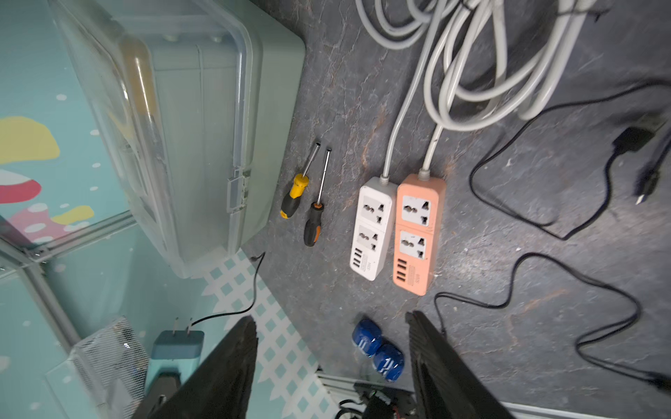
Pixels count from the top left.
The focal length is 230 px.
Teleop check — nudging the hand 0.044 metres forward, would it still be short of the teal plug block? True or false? true
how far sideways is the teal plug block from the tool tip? 0.148 metres left
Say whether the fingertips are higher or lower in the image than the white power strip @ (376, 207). lower
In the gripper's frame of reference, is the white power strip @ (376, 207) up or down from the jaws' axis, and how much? 0.061 metres down
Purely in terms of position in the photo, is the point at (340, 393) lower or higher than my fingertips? lower
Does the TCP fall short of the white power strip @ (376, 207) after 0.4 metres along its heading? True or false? false
